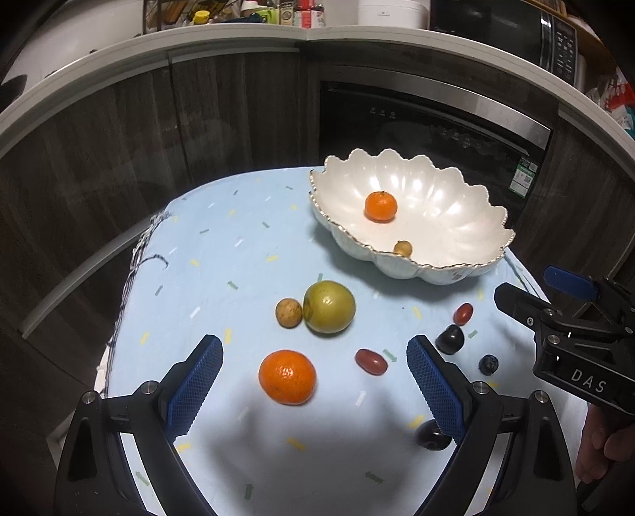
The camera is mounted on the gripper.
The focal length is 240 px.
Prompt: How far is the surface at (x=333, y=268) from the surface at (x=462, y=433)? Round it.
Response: Best guess: 24 centimeters.

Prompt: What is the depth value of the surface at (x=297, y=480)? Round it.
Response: That's 13 centimeters.

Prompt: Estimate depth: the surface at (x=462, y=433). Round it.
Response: Looks like 5 centimeters.

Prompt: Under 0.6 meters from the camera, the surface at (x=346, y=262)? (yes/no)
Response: Yes.

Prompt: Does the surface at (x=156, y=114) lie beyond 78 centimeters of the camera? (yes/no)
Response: No.

